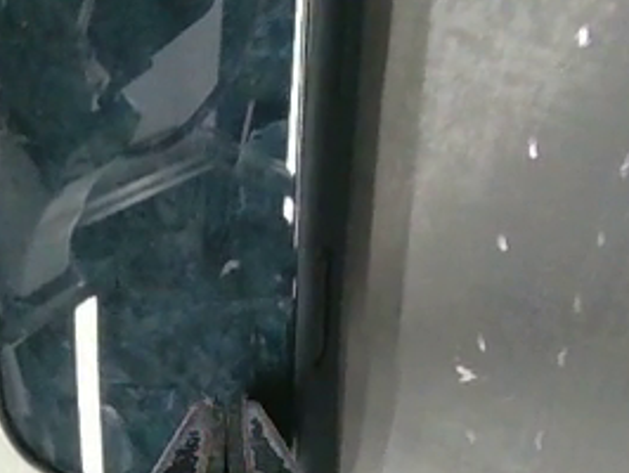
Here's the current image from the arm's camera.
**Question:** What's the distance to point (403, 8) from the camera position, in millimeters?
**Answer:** 128 millimeters

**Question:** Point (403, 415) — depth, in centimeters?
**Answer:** 14.9 centimeters

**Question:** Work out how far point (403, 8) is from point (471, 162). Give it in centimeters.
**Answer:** 2.3 centimeters

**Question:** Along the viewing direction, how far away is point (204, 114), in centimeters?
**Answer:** 13.5 centimeters

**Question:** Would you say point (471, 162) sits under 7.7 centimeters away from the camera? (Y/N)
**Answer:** N

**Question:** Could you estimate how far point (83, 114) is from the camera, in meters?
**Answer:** 0.147 meters

